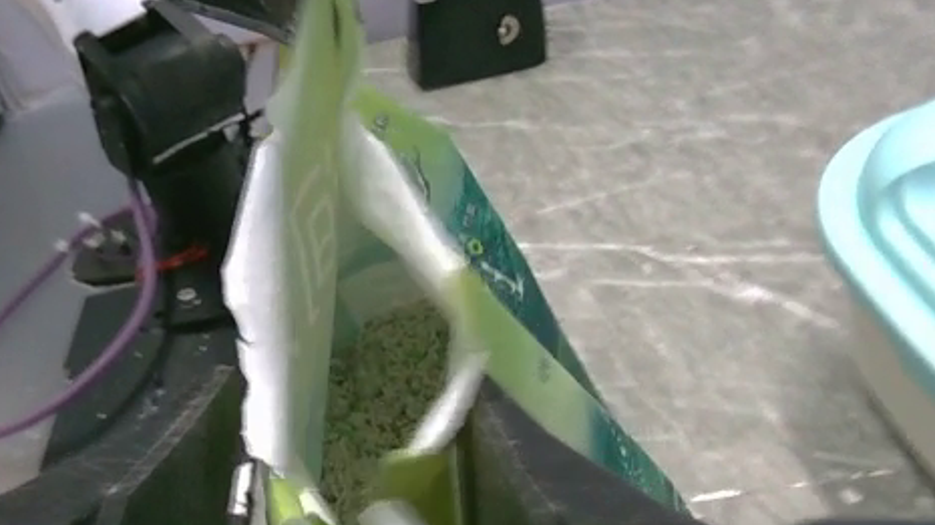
The distance from the fingertips to the litter box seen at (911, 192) is 24.4 centimetres.
